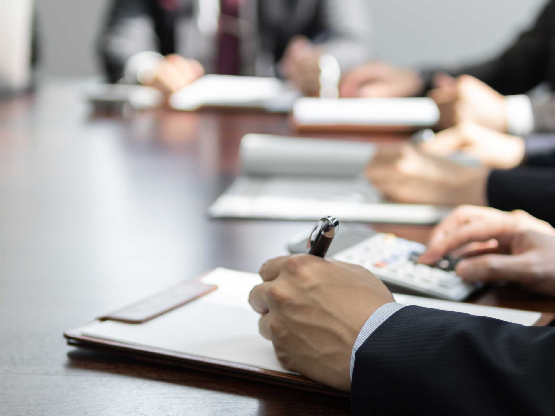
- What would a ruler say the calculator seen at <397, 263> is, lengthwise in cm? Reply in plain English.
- About 17.1 cm, I think.
